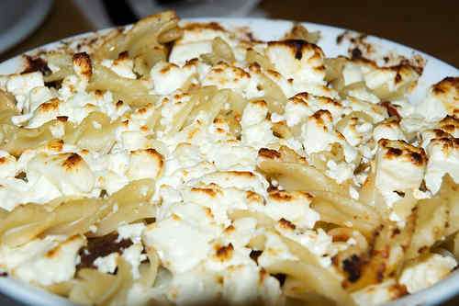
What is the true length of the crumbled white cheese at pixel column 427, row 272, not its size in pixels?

Roughly 24 millimetres

